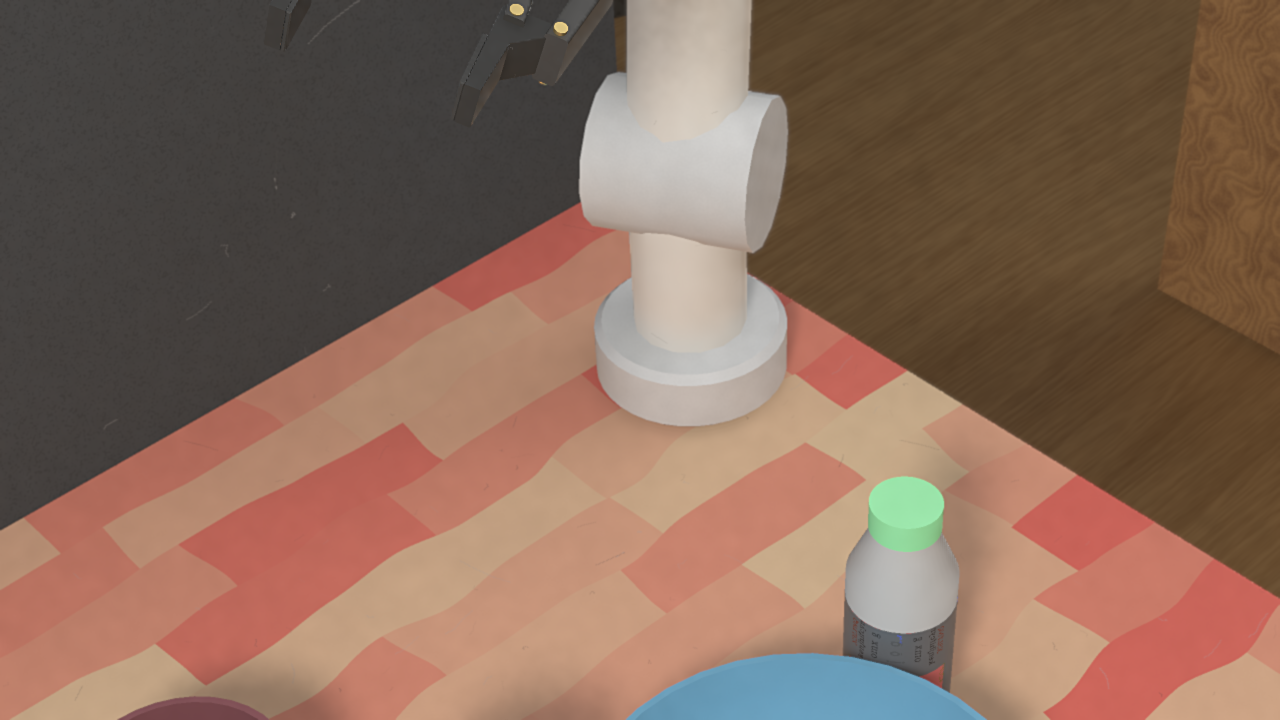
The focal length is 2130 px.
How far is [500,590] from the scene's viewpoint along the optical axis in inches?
39.41

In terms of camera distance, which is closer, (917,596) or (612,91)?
(917,596)

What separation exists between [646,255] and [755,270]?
5.512 feet

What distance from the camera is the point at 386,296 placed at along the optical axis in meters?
1.16

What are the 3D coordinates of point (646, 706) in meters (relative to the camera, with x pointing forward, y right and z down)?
(0.861, 0.003, 0.140)

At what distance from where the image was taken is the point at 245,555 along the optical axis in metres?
1.02

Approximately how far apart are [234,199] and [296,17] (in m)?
0.40

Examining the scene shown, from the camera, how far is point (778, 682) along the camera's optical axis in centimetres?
88.2

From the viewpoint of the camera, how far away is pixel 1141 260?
2700 mm

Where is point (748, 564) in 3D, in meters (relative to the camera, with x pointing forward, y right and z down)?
(1.008, 0.051, 0.097)

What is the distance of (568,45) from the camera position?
2.202 feet

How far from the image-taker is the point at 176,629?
0.99 metres

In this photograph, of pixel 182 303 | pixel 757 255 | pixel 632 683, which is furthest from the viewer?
pixel 757 255

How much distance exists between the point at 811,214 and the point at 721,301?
5.782 feet

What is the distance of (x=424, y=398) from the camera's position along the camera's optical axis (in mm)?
1108

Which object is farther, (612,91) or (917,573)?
(612,91)

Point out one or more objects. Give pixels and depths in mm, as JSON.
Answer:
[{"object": "bottle", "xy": [903, 584], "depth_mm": 857}]

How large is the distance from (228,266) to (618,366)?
202 millimetres
